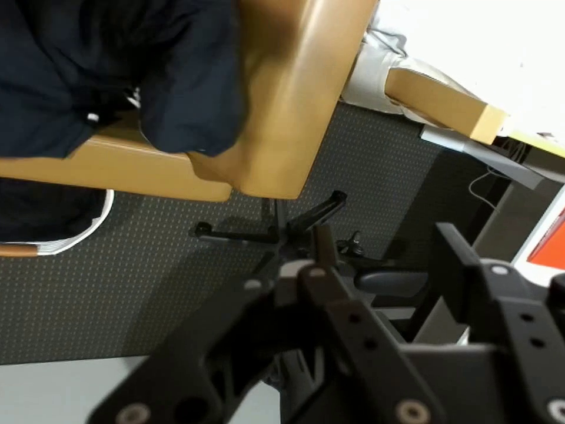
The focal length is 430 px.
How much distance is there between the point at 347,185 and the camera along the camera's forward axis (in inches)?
74.01

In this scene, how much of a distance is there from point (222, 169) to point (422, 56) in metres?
0.500

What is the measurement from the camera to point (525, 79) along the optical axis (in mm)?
1073

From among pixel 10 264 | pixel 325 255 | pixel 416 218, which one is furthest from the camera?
pixel 416 218

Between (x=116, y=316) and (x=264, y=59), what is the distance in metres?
1.463

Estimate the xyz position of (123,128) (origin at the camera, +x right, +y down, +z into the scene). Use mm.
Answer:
(-307, -162, 857)

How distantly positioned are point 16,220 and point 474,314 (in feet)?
4.009

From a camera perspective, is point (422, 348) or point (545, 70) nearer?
point (422, 348)

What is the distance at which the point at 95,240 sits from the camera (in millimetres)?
1597

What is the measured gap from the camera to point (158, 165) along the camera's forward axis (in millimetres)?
879

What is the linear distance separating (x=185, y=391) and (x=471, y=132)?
0.800 m

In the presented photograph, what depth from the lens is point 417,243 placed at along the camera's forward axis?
229.5 centimetres

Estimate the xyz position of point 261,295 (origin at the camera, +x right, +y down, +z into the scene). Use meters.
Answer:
(-0.006, 0.023, 0.117)

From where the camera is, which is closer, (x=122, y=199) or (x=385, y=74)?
(x=385, y=74)

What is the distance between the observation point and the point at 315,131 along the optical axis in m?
0.783

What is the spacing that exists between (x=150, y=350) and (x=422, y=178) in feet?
4.926

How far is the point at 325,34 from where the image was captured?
68.8 centimetres

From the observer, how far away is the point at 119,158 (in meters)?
0.842

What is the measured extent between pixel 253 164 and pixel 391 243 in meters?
1.576

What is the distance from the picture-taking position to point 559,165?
1515mm

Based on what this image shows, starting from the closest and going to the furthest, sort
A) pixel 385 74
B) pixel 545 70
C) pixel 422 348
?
pixel 422 348 < pixel 385 74 < pixel 545 70

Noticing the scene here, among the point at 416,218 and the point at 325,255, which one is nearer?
the point at 325,255

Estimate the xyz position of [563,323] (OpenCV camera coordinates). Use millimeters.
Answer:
(63, 25, 93)
